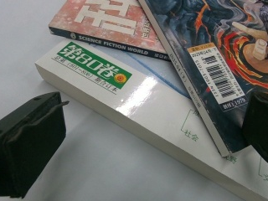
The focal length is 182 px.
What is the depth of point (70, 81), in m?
0.105
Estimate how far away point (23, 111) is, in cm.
6.7
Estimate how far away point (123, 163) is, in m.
0.103
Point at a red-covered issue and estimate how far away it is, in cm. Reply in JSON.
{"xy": [107, 21], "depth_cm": 12.7}
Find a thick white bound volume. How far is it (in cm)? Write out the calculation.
Location: (141, 104)
Endpoints: (163, 151), (192, 103)
Size in pixels = √((192 - 163)² + (151 - 103)²) = 56 px
Real size ≈ 3.3 cm
Depth = focal length × real size / size in pixels = 182 × 3.3 / 56 = 10.7 cm
